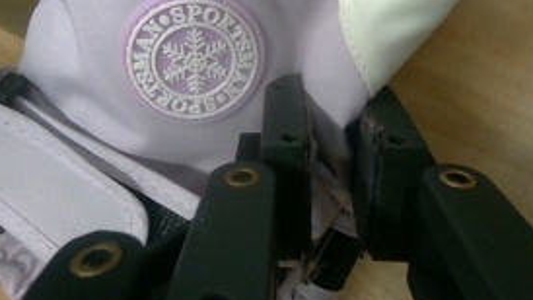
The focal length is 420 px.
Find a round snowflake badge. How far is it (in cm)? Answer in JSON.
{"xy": [193, 57], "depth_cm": 8.4}
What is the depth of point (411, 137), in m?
0.077
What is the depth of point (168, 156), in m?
0.092
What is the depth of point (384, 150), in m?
0.074
